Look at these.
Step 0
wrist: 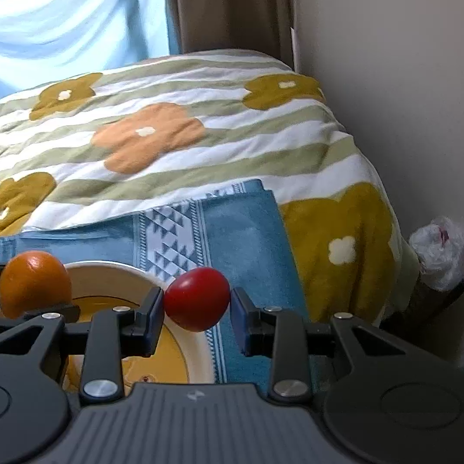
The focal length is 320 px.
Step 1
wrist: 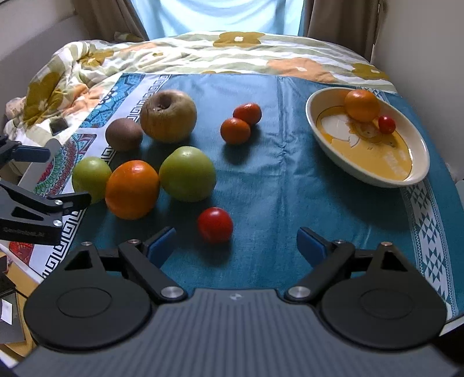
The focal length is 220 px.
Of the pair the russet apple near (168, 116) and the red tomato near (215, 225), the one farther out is the russet apple.
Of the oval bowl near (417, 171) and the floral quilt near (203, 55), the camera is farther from the floral quilt.
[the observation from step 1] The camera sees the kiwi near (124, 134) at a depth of 25.3 cm.
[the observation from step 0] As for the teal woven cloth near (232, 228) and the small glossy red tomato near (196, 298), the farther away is the teal woven cloth.
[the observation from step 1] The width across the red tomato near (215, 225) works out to 3.1 cm.
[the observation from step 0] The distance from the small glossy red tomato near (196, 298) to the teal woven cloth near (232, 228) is 17.2 cm.
